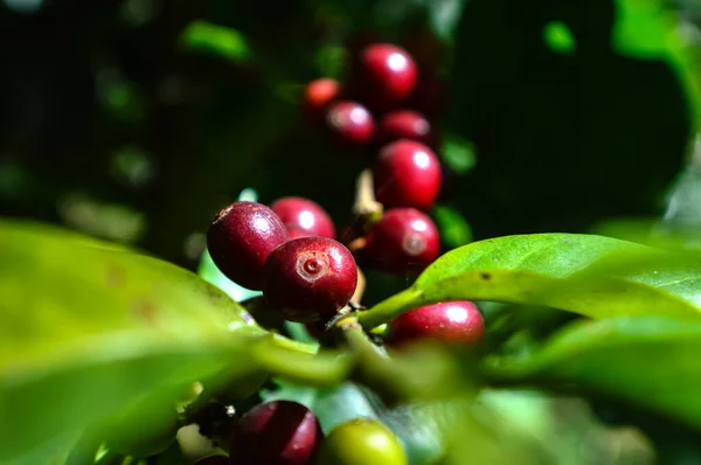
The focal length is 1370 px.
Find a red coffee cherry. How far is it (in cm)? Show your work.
Location: (438, 325)
Opposite edges: (389, 330), (483, 320)
Size in pixels = √((483 − 389)² + (330 − 320)²) = 95 px
Actual size ≈ 1.5 cm
Depth = focal length × actual size / size in pixels = 1370 × 1.5 / 95 = 21.6 cm
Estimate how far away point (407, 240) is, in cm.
25.2
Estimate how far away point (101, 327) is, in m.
0.16
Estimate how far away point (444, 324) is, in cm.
21.9
